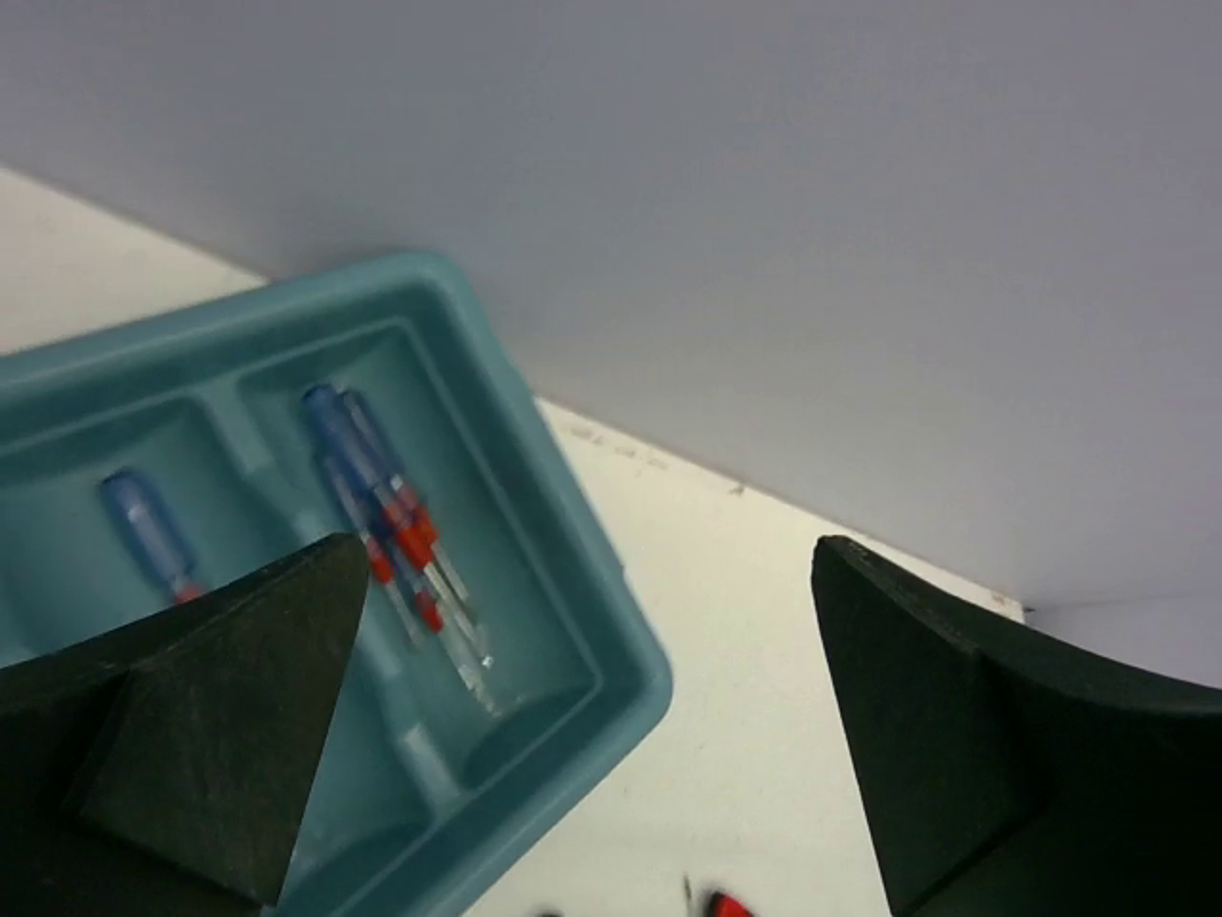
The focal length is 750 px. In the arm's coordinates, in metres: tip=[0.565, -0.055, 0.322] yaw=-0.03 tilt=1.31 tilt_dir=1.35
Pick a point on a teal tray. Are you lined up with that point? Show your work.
Teal tray: at (440, 788)
Going straight down, the gripper lands at: (261, 674)
Gap right in the image ~ 0.083 m
Gap up in the image ~ -0.056 m
Image right, in the arm's axes = (cos(yaw), sin(yaw)) = (cos(-0.03), sin(-0.03)) = (1.000, -0.030)
Image up, in the arm's axes = (-sin(yaw), cos(yaw)) = (0.030, 1.000)
Move = gap right * image right + gap up * image up = 0.083 * (1.000, -0.030) + (-0.056) * (0.030, 1.000) = (0.081, -0.058) m
New position = tip + move = (0.565, -0.055) + (0.081, -0.058) = (0.646, -0.113) m
Length of the move = sqrt(0.081**2 + (-0.058)**2) = 0.100 m
Lined up (within 0.02 m)? 0.100 >= 0.02, so no
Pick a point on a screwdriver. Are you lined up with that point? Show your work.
Screwdriver: at (134, 501)
Going straight down, the gripper lands at: (261, 674)
Gap right in the image ~ -0.073 m
Gap up in the image ~ 0.076 m
Image right, in the arm's axes = (cos(yaw), sin(yaw)) = (cos(-0.03), sin(-0.03)) = (1.000, -0.030)
Image up, in the arm's axes = (-sin(yaw), cos(yaw)) = (0.030, 1.000)
Move = gap right * image right + gap up * image up = -0.073 * (1.000, -0.030) + 0.076 * (0.030, 1.000) = (-0.071, 0.078) m
New position = tip + move = (0.565, -0.055) + (-0.071, 0.078) = (0.494, 0.023) m
Length of the move = sqrt((-0.071)**2 + 0.078**2) = 0.105 m
Lined up (within 0.02 m)? 0.105 >= 0.02, so no
